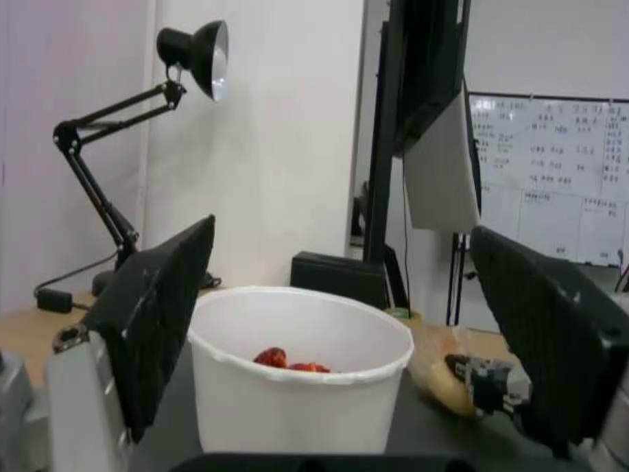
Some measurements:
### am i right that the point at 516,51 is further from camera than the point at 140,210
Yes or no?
Yes

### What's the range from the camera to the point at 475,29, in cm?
265.9

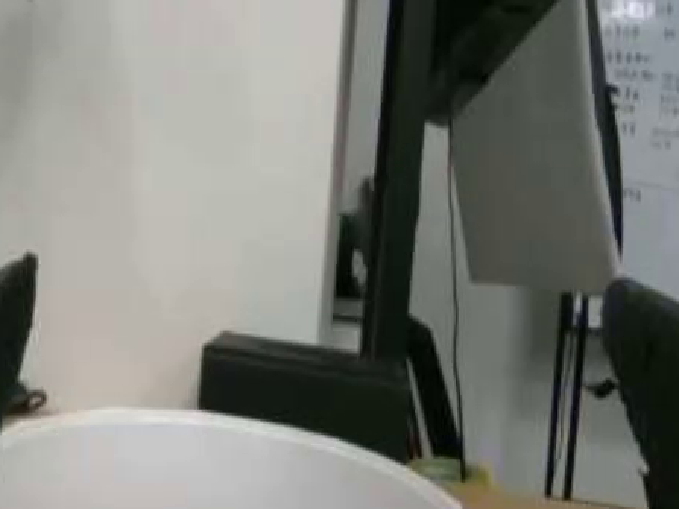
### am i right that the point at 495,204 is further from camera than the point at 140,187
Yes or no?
Yes

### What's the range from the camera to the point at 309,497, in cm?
42.8

